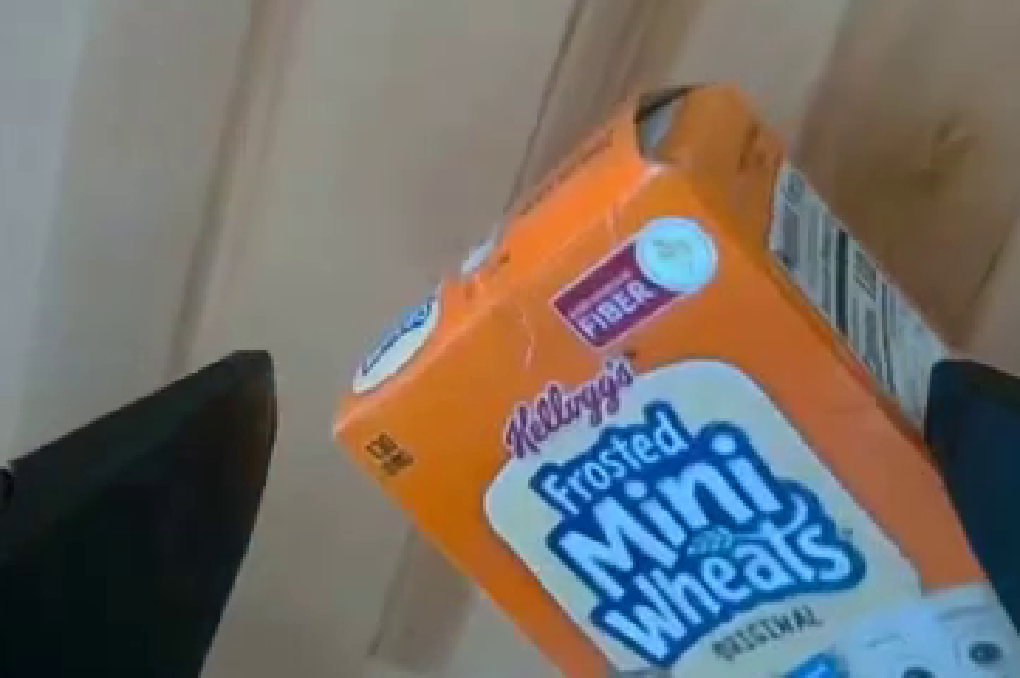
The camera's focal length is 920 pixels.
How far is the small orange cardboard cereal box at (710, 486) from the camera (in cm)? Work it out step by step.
Actual span ≈ 5.6 cm
Edge pixels: (489, 596), (889, 398)
Span in the image = √((889 − 489)² + (596 − 398)²) = 446 px
Distance from the camera = focal length × actual span / span in the image = 920 × 5.6 / 446 = 11.6 cm
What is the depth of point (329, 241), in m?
0.174
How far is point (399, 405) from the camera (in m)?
0.112
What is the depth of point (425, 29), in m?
0.162
